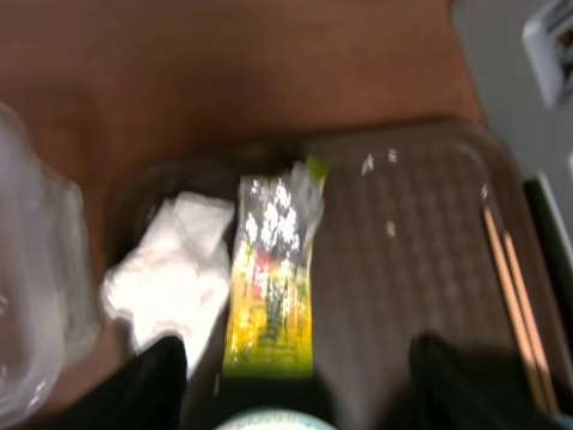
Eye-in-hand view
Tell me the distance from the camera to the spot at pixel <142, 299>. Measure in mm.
225
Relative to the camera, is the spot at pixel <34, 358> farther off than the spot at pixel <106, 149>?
No
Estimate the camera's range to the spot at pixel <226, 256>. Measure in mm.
255
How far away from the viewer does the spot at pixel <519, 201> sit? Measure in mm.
291
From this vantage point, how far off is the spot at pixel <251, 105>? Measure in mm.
287
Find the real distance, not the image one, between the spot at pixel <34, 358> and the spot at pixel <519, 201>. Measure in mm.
320
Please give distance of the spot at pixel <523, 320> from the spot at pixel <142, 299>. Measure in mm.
268
